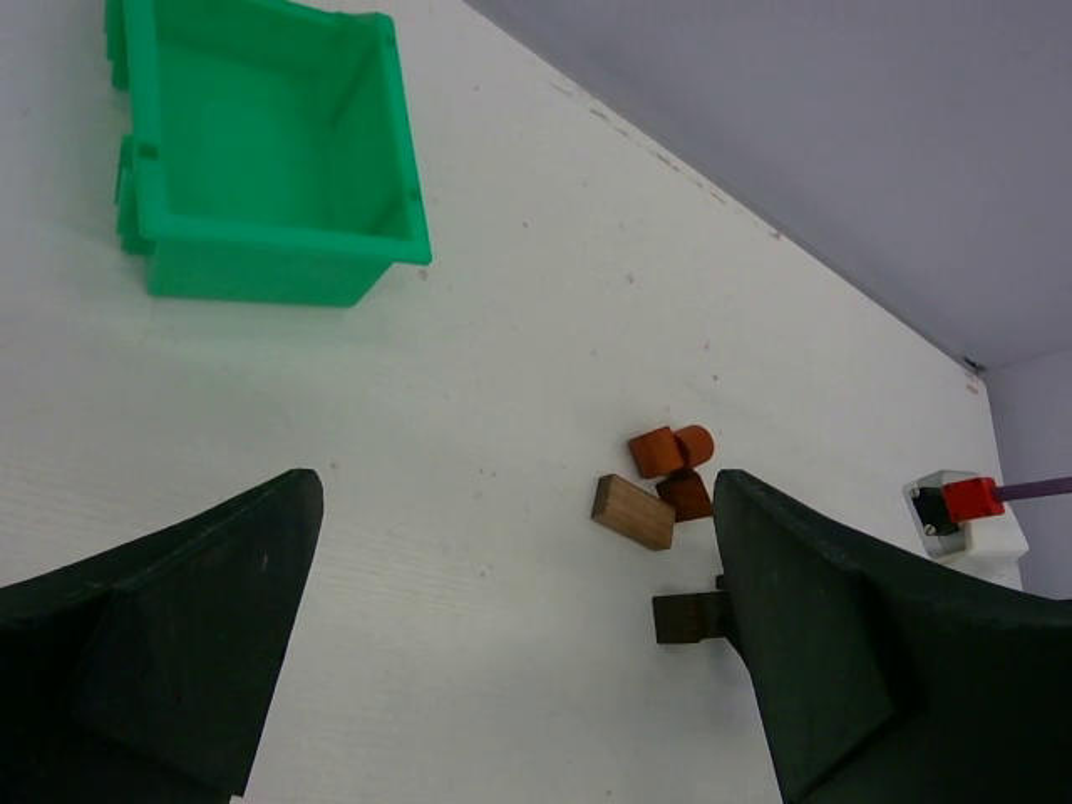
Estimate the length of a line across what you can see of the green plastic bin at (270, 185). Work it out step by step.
Real size ~ 12.4 cm
Edge pixels: (121, 153), (412, 153)
Size in pixels = 412 - 121 = 291 px
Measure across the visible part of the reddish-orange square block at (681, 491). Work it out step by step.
Real size ~ 3.3 cm
Edge pixels: (675, 474), (693, 519)
Size in pixels = sqrt((693 - 675)**2 + (519 - 474)**2) = 48 px
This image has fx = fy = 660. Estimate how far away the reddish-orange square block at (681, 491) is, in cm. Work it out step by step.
Depth = focal length * real size / size in pixels = 660 * 3.3 / 48 = 45.4 cm
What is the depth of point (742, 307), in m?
0.605
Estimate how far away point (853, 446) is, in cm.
65.5
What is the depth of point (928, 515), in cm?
34.3
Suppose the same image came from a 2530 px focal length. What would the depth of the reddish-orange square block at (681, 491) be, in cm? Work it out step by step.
Depth = focal length * real size / size in pixels = 2530 * 3.3 / 48 = 173.9 cm
